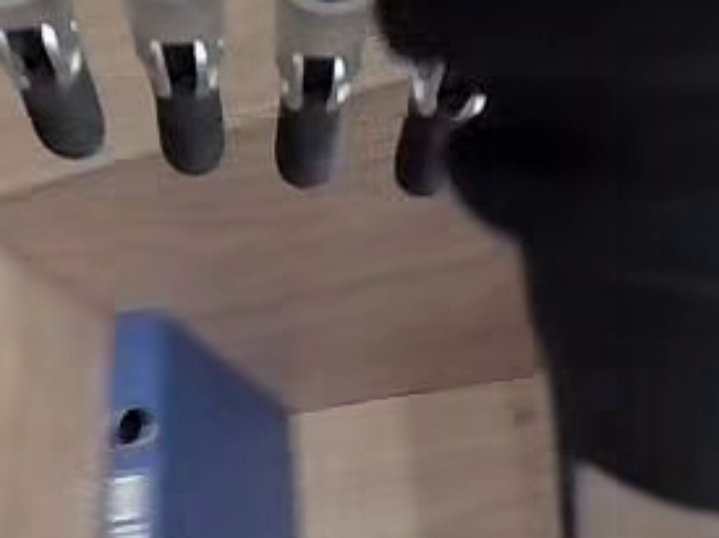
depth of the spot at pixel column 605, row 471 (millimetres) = 70
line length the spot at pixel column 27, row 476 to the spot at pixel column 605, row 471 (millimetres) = 327
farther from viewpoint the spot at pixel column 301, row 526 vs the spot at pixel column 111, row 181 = spot at pixel column 301, row 526
